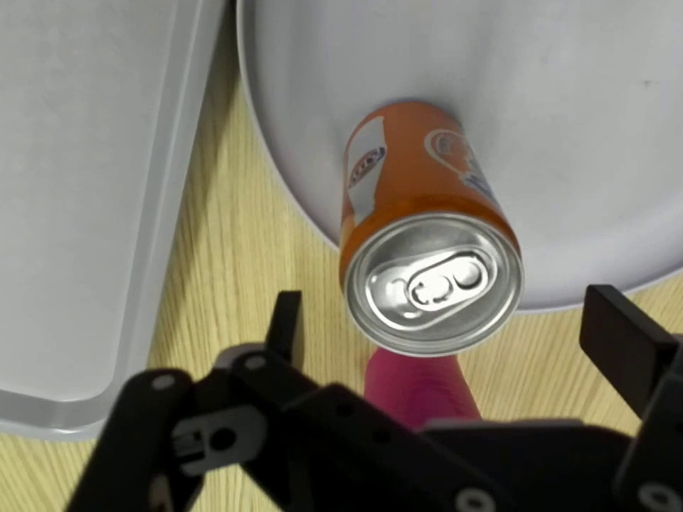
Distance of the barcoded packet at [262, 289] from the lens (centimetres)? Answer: No barcoded packet in this image.
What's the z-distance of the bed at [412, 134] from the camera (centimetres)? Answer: No bed visible.
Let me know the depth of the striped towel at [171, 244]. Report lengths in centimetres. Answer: Not in frame.
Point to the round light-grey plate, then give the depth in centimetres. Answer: [610, 157], 24.3 cm
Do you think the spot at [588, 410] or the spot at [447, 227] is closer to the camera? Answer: spot at [447, 227]
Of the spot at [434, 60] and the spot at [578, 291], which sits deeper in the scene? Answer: spot at [578, 291]
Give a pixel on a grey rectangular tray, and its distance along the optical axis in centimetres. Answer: [20, 178], 24.9 cm
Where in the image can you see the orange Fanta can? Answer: [411, 170]
